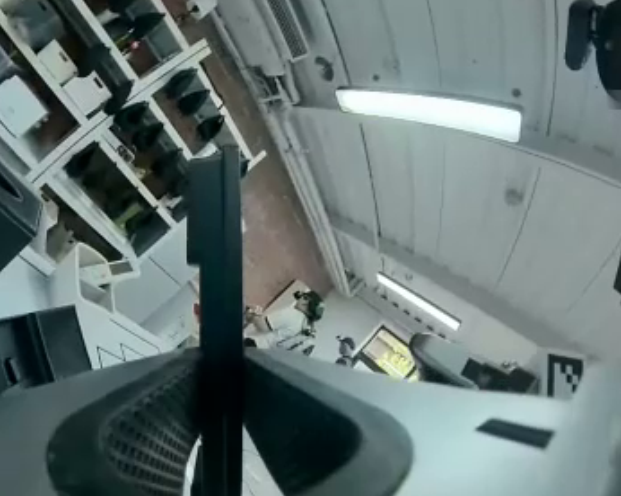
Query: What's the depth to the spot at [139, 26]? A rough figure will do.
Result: 111 centimeters.
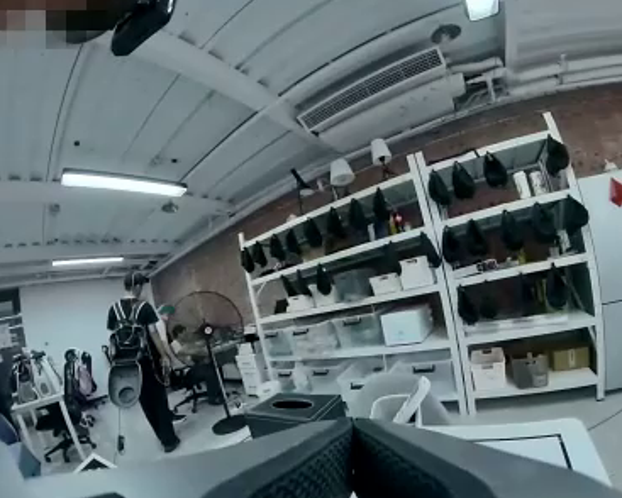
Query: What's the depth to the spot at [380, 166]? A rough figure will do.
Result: 279 centimeters.
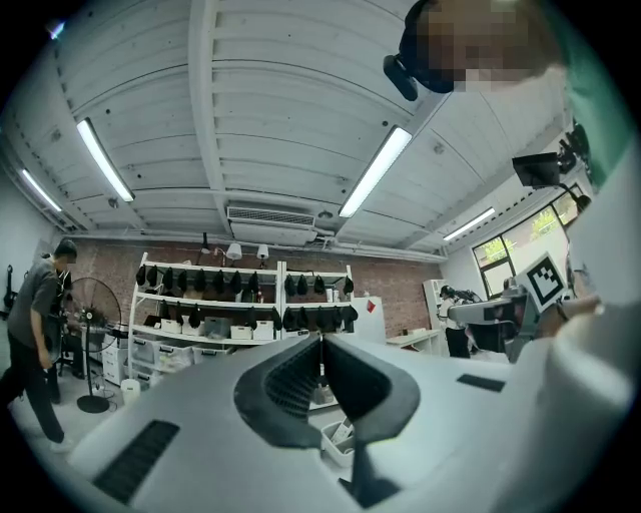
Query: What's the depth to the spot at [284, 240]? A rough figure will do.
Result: 267 centimeters.
